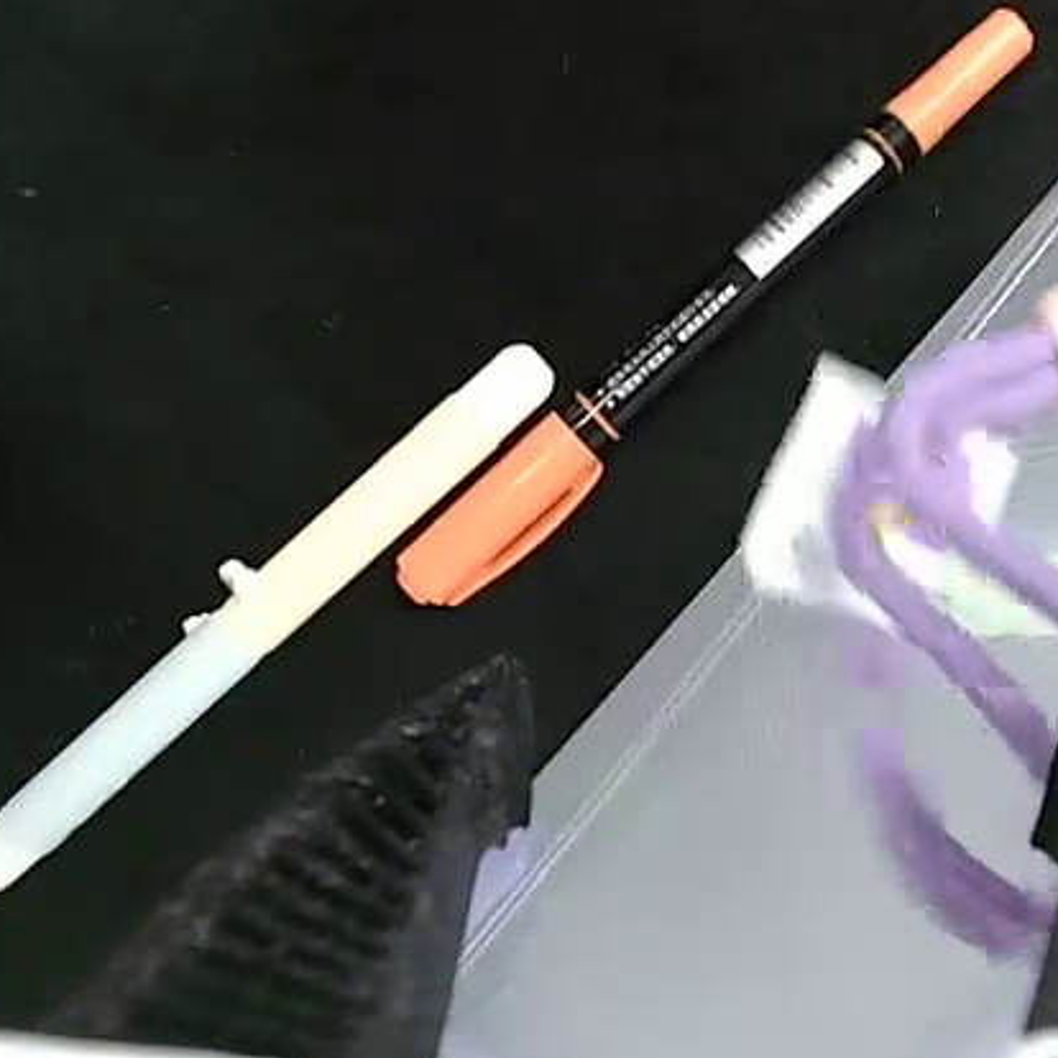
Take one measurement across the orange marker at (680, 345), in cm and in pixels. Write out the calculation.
Real size ≈ 13.7 cm
Endpoints: (418, 599), (1019, 19)
Apparent size = √((1019 − 418)² + (599 − 19)²) = 835 px
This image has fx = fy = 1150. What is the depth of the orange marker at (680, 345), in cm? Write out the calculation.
Depth = focal length × real size / apparent size = 1150 × 13.7 / 835 = 18.9 cm
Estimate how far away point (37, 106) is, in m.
0.182
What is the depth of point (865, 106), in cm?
19.5
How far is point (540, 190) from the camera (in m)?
0.191
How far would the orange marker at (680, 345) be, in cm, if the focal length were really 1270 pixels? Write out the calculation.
Depth = focal length × real size / apparent size = 1270 × 13.7 / 835 = 20.8 cm
